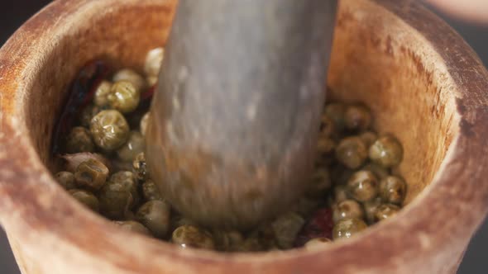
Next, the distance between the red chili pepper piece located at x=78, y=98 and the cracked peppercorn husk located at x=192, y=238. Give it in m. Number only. 0.032
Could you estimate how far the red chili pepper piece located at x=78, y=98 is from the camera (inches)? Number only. 5.5
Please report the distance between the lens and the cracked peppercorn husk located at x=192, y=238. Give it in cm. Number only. 12.2
